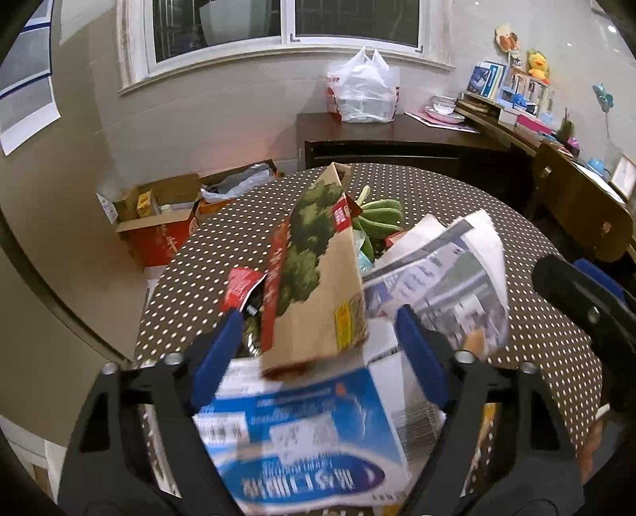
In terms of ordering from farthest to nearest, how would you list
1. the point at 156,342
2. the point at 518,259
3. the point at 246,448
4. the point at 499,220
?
the point at 499,220, the point at 518,259, the point at 156,342, the point at 246,448

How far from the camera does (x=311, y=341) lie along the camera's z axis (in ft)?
0.41

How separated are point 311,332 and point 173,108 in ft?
3.93

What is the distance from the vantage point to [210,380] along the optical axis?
7.0cm

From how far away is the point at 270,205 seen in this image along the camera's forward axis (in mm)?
329

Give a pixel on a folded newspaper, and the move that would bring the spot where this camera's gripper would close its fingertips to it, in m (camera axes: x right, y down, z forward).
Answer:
[449,270], offset (0.094, -0.016, 0.029)

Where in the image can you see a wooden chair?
(585, 214)

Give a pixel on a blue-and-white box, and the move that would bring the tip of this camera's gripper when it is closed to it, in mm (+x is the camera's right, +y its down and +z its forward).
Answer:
(310, 433), offset (-6, 84, -10)

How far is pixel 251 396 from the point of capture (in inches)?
5.33

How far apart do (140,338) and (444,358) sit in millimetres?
247

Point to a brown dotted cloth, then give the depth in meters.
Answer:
(517, 223), 0.307 meters

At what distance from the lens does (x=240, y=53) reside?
2.476 feet

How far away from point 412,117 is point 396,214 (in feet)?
3.25

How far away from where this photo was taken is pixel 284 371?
0.14m

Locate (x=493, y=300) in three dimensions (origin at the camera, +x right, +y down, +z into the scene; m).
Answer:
(0.119, 0.038, 0.135)

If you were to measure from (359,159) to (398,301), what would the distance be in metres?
0.66

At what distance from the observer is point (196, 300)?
8.45 inches

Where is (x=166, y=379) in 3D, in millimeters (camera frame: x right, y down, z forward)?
(-48, 42, 57)

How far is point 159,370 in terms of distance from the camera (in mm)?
61

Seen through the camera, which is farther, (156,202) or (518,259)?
(156,202)

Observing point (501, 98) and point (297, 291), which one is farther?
point (501, 98)
